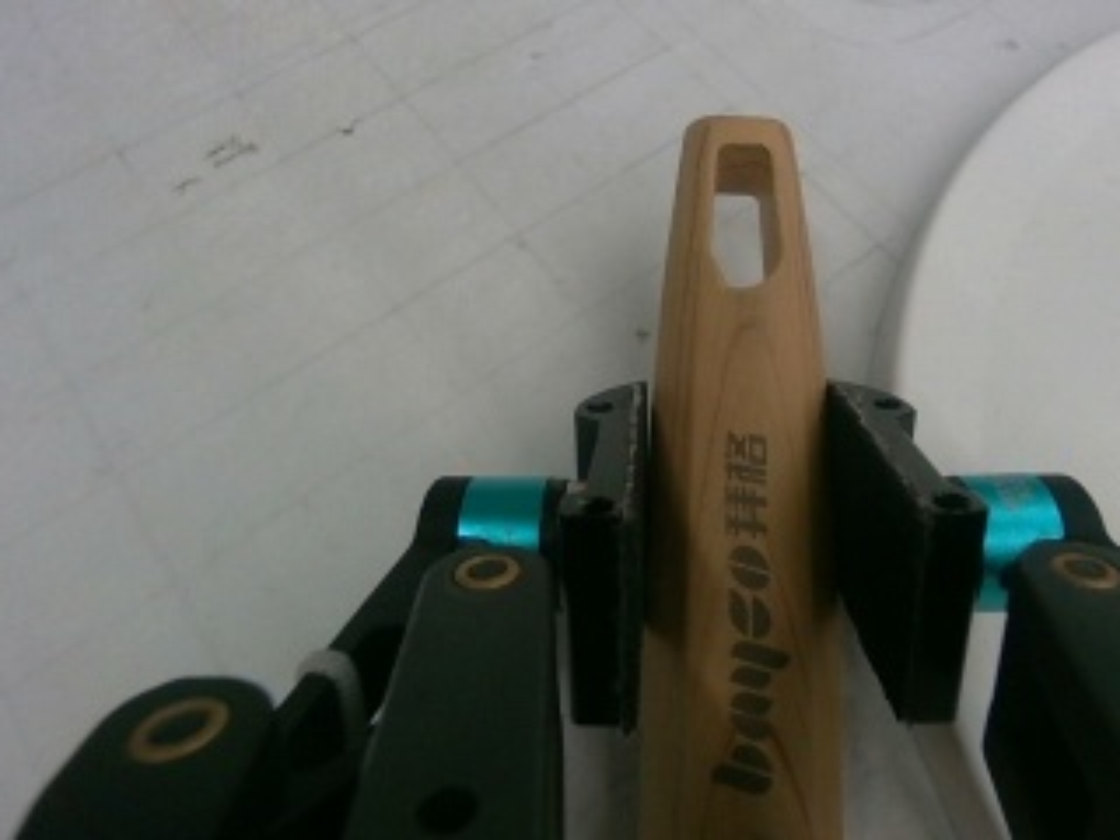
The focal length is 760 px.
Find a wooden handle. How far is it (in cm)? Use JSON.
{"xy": [733, 488], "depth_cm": 8.3}
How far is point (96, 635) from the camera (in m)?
0.104
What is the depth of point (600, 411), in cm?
8.9
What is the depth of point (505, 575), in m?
0.068
